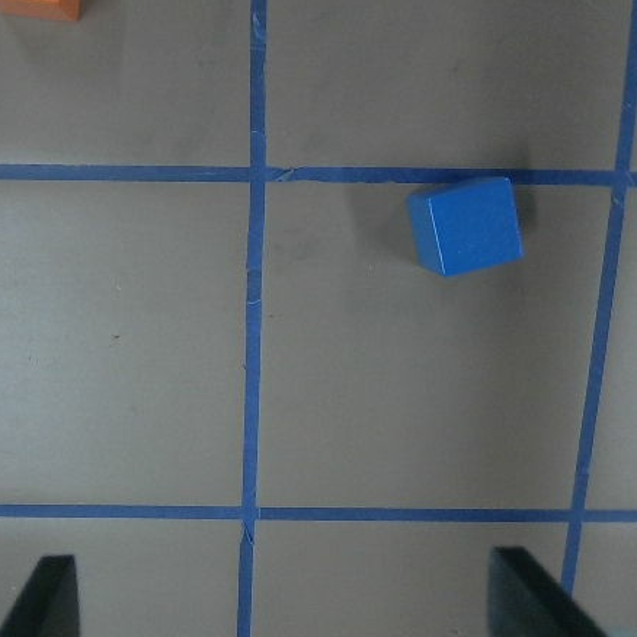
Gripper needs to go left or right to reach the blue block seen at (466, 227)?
right

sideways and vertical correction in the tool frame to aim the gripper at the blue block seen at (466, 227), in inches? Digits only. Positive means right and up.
5.0, 3.4

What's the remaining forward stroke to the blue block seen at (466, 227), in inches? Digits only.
9.8

